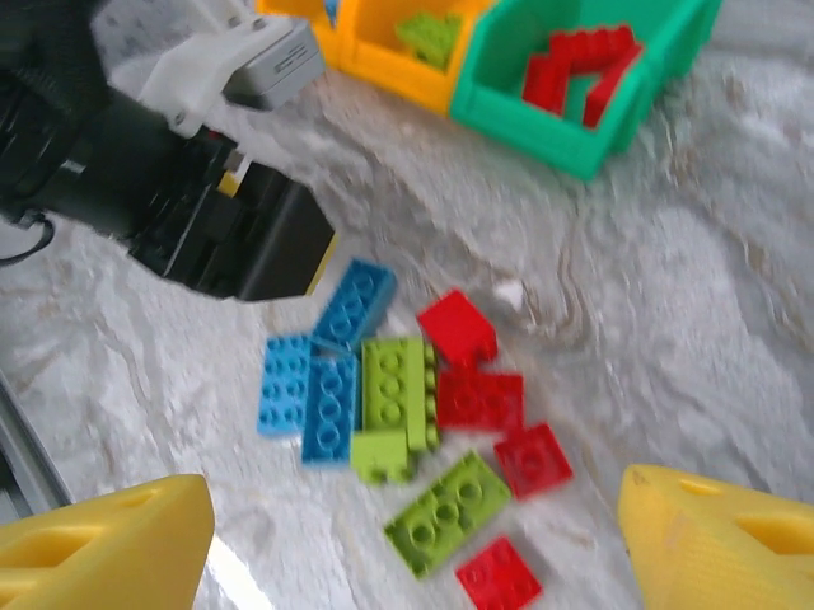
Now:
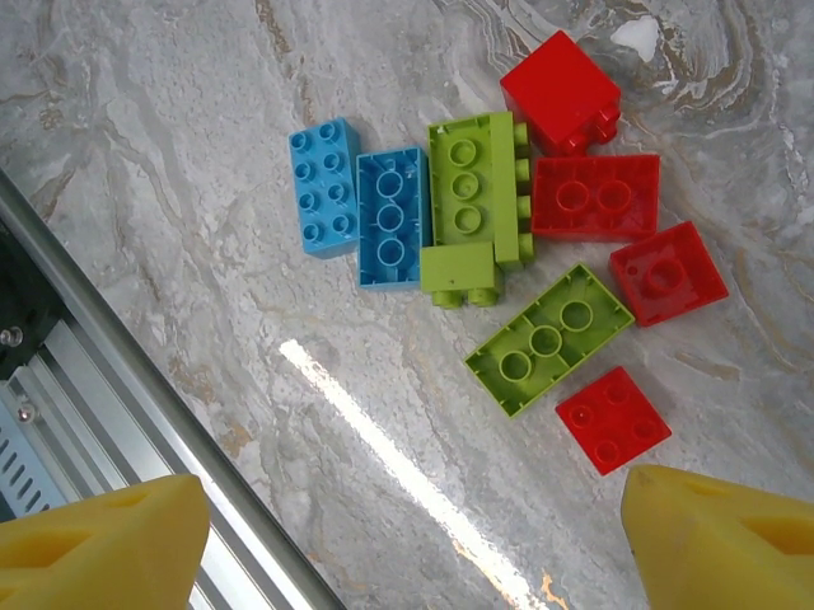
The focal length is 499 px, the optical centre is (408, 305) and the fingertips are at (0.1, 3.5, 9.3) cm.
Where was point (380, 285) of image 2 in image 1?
[317, 463]
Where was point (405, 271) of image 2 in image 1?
[338, 452]
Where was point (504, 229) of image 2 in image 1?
[415, 421]
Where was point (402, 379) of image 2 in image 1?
[329, 549]
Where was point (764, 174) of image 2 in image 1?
[596, 390]
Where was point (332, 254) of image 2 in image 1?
[280, 437]
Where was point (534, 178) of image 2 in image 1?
[438, 385]
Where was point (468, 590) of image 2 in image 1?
out of view
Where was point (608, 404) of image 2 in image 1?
[495, 568]
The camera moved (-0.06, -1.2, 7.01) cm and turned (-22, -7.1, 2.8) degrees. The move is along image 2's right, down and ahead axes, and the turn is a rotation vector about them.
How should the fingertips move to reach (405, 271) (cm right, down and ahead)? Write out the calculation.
Match in image 1: (338, 452)
Lens distortion: small, but the point shifts too little to triangulate reliably
Depth ≈ 23.0 cm
Right of the camera = (x - centre x) · depth / focal length = (405 - 408) · 23.0 / 499 = -0.1 cm
Down from the camera = (y - centre y) · depth / focal length = (271 - 305) · 23.0 / 499 = -1.6 cm
Offset = (right, down, depth) - fingertips = (-0.1, -1.6, 23.0) - (0.1, 3.5, 9.3) = (-0.2, -5.1, 13.7) cm
Between the fingers? no
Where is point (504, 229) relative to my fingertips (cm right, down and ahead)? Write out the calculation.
Match in image 1: (415, 421)
Lens distortion: small
Without the rotation = (415, 421) rotated by (22, 7.1, -2.8) degrees = (478, 225)
Disparity in x = 478 - 504 = -26 px
Pixels from centre = 478 - 408 = 70 px
Depth = (focal length · move right - pixels from centre · move ahead) / disparity = (499 · (-0.06) - 70 · 7.01) / (-26) = (-29.94 - 490.7) / (-26) = -520.64 / (-26) = 20.0 cm
Right of the camera = (x - centre x) · depth / focal length = (504 - 408) · 20.0 / 499 = 3.8 cm
Down from the camera = (y - centre y) · depth / focal length = (229 - 305) · 20.0 / 499 = -3.0 cm
Offset = (right, down, depth) - fingertips = (3.8, -3.0, 20.0) - (0.1, 3.5, 9.3) = (3.7, -6.5, 10.7) cm
Between the fingers? no
